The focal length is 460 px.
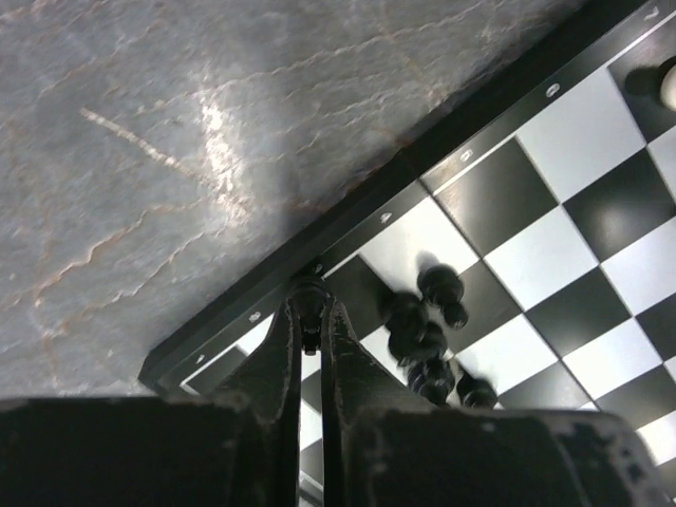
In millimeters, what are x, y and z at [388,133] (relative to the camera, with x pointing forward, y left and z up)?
(163, -18, 43)

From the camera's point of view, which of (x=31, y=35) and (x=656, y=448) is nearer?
(x=31, y=35)

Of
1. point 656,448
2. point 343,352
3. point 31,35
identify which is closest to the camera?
point 343,352

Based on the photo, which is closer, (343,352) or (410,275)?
(343,352)

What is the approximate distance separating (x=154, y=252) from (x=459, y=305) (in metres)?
0.119

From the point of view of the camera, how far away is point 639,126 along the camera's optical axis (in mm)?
150

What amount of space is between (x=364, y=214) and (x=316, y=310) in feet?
0.145

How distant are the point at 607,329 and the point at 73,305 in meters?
0.222

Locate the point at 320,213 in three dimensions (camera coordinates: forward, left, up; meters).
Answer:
(0.176, 0.007, 0.015)

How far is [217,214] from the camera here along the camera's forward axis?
0.174m

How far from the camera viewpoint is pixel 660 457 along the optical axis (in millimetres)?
226

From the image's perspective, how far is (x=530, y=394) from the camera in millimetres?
202

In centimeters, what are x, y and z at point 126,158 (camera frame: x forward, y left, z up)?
(16.2, 7.7, 3.4)

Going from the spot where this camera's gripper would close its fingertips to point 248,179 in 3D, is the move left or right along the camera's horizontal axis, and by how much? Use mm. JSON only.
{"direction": "left", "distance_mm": 25}

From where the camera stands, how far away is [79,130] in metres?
0.156

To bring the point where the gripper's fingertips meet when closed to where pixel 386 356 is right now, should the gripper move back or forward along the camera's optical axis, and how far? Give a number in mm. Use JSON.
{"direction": "forward", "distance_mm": 39}

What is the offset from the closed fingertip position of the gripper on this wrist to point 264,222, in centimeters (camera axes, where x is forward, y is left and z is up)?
(2.7, 2.1, 3.1)

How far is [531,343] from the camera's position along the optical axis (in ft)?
0.620

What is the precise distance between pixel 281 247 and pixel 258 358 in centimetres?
9.1

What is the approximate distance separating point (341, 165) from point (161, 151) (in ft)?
0.214

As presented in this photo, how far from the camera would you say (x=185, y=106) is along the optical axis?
15.5cm

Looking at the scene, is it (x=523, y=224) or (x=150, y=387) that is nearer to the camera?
(x=523, y=224)

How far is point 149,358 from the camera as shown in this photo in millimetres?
197

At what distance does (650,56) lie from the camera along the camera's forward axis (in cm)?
14.1

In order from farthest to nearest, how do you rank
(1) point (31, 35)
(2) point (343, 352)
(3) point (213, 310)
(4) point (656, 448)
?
(4) point (656, 448)
(3) point (213, 310)
(1) point (31, 35)
(2) point (343, 352)

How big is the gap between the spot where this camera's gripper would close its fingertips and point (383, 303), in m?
0.037

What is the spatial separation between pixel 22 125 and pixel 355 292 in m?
0.133
